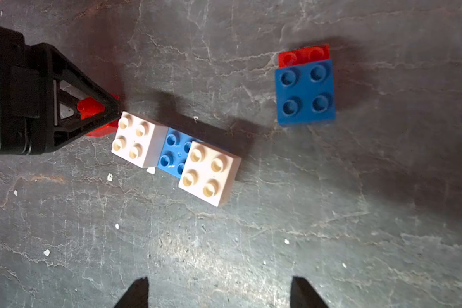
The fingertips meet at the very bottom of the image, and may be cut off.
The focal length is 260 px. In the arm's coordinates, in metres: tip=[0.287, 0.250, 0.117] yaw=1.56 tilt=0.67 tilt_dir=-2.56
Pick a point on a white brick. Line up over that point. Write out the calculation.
White brick: pixel (135, 138)
Spot straight below the gripper: (274, 233)
Error right in the picture ≈ -0.093 m
Error up in the picture ≈ 0.063 m
Picture right, in the arm's axes = (cos(yaw), sin(yaw)) = (cos(1.56), sin(1.56)) = (0.011, 1.000)
Picture up, in the arm's axes = (-sin(yaw), cos(yaw)) = (-1.000, 0.011)
Move = error right × picture right + error up × picture up = -0.093 × (0.011, 1.000) + 0.063 × (-1.000, 0.011) = (-0.064, -0.092) m
Goal = tip + move = (0.287, 0.250) + (-0.064, -0.092) = (0.223, 0.158) m
Distance to move = √((-0.064)² + (-0.092)²) = 0.112 m
Lined up before the move (within 0.02 m)? 0.112 ≥ 0.02, so no
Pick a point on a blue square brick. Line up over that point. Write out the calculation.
Blue square brick: pixel (304, 95)
Spot straight below the gripper: (274, 233)
Error right in the picture ≈ 0.026 m
Error up in the picture ≈ 0.083 m
Picture right, in the arm's axes = (cos(yaw), sin(yaw)) = (cos(1.56), sin(1.56)) = (0.011, 1.000)
Picture up, in the arm's axes = (-sin(yaw), cos(yaw)) = (-1.000, 0.011)
Move = error right × picture right + error up × picture up = 0.026 × (0.011, 1.000) + 0.083 × (-1.000, 0.011) = (-0.083, 0.027) m
Goal = tip + move = (0.287, 0.250) + (-0.083, 0.027) = (0.204, 0.277) m
Distance to move = √((-0.083)² + 0.027²) = 0.087 m
Lined up before the move (within 0.02 m)? 0.087 ≥ 0.02, so no
